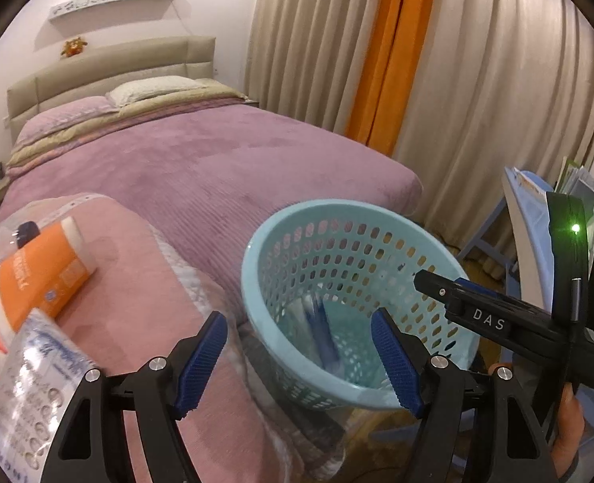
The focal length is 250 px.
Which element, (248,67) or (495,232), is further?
(248,67)

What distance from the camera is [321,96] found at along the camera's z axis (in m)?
1.708

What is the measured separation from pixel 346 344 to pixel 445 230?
1.543 metres

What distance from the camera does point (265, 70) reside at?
1.922m

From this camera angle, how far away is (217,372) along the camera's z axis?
0.130m

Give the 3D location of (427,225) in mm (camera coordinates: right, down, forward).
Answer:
(934, -122, 1584)

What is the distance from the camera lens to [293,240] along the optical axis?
300mm

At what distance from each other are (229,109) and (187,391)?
1678 mm

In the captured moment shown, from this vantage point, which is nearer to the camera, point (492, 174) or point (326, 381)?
point (326, 381)

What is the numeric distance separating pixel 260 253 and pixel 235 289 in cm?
20.6

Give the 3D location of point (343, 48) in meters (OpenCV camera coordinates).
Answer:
(0.333, -1.413, 1.363)

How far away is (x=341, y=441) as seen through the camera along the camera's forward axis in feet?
0.967

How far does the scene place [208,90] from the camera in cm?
139.0

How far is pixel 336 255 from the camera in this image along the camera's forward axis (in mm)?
370

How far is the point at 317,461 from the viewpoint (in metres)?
0.267

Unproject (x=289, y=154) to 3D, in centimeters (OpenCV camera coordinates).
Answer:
(-2.9, -31.8, 86.4)

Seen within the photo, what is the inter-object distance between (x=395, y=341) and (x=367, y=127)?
1783 millimetres

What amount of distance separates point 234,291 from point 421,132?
1546 millimetres

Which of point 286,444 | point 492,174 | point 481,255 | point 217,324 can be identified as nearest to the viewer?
point 217,324

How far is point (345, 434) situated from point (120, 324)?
368 millimetres

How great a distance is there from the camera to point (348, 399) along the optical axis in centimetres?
13.5

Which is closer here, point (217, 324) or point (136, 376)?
point (136, 376)

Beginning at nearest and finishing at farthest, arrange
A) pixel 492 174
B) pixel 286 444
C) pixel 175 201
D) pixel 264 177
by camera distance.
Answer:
pixel 286 444
pixel 175 201
pixel 264 177
pixel 492 174
